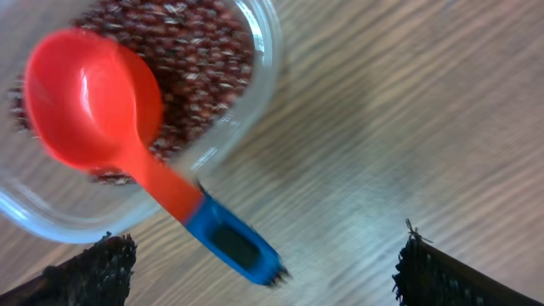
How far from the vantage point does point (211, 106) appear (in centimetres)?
16.5

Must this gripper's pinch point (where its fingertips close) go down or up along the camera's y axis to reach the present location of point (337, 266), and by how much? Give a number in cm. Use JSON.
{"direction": "down", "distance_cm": 5.9}

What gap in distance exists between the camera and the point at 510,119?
19.5cm

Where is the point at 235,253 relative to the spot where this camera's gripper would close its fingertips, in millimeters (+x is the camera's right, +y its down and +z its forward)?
(-14, 9, 24)

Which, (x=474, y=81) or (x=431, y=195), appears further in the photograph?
(x=431, y=195)

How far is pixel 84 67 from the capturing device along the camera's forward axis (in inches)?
5.49

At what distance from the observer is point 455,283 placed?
0.070 meters

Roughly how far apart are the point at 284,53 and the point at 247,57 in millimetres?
40

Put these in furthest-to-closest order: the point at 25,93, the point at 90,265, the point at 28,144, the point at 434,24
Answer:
the point at 28,144
the point at 434,24
the point at 25,93
the point at 90,265

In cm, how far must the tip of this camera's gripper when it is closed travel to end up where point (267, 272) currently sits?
3.0

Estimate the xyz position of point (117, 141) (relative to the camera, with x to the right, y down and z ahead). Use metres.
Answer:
(-0.074, -0.005, 0.133)

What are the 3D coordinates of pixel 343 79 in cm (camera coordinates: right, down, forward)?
(5.1, -4.9, 18.8)

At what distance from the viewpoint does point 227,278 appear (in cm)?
22.8

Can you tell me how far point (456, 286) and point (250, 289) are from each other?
19.1 cm

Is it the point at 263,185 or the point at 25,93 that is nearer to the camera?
the point at 25,93

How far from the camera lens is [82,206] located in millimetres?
212

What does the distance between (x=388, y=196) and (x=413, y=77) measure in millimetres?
88

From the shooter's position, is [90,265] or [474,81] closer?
[90,265]

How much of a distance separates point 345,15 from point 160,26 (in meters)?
0.115

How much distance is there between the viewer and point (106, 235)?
13.8 centimetres

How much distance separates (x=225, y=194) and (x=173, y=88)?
0.282 ft

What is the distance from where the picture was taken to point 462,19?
0.586ft

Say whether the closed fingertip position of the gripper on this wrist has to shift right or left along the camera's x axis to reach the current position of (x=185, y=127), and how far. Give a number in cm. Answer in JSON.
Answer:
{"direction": "left", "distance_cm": 5.1}

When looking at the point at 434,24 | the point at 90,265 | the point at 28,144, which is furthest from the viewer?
the point at 28,144

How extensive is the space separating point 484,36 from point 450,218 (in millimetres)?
133

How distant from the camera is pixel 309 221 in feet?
0.705

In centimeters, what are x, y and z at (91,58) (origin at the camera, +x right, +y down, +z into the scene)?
(-9.0, -4.7, 13.7)
